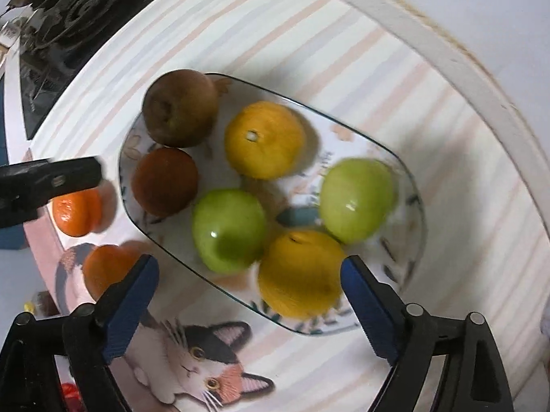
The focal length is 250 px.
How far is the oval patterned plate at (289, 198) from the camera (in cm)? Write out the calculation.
Real size ≈ 9.4 cm
Opposite edges: (286, 226), (334, 120)
Apparent size = √((334 − 286)² + (226 − 120)²) = 116 px
Depth = focal length × real size ÷ apparent size = 250 × 9.4 ÷ 116 = 20.3 cm
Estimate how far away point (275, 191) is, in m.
0.207
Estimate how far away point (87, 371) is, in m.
0.042
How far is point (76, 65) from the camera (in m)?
0.308
